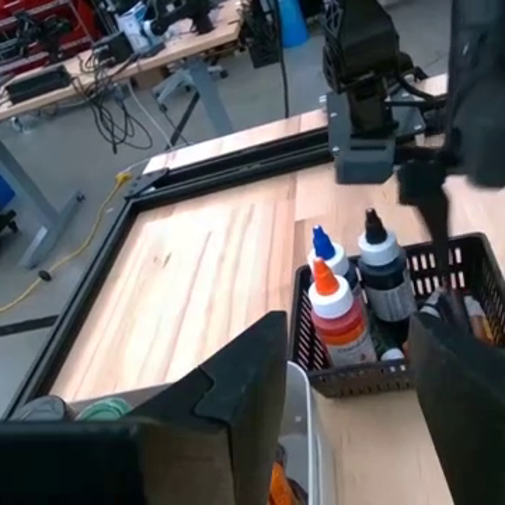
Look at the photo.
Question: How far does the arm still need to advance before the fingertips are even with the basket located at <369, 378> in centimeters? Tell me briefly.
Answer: 16.6 centimeters or so.

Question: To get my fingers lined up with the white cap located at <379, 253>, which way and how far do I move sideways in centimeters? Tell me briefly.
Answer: Approximately 3.6 centimeters right.

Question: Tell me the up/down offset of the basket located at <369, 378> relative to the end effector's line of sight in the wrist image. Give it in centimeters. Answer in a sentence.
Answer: Nudge it 12.8 centimeters down.

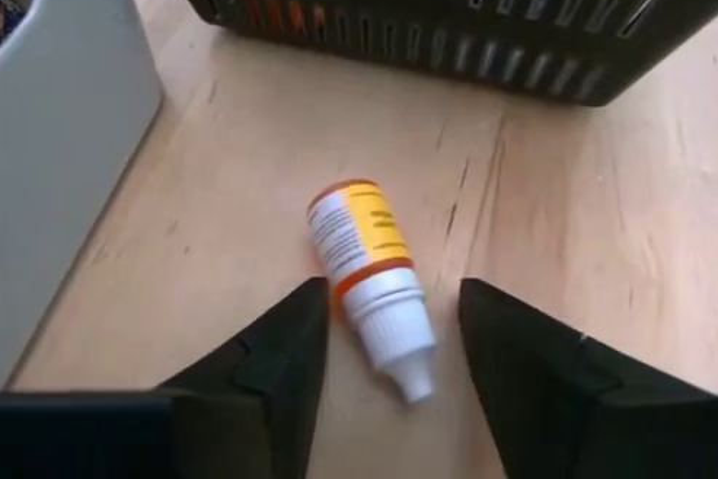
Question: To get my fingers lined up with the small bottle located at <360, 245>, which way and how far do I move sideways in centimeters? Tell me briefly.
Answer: Approximately 0.9 centimeters left.

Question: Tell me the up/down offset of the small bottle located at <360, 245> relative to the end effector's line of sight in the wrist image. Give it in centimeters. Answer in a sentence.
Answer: Nudge it 1.5 centimeters up.

